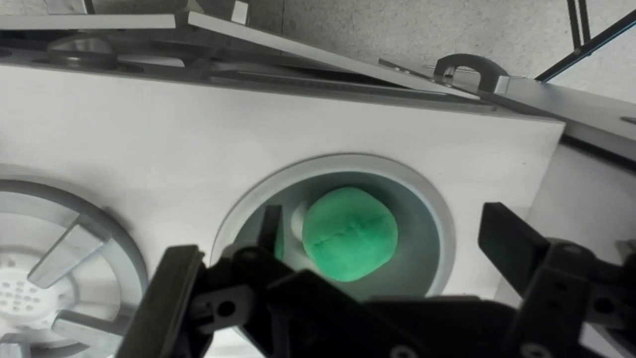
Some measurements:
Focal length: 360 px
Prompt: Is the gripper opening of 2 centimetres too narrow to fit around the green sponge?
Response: yep

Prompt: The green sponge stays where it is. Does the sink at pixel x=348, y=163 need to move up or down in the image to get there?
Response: down

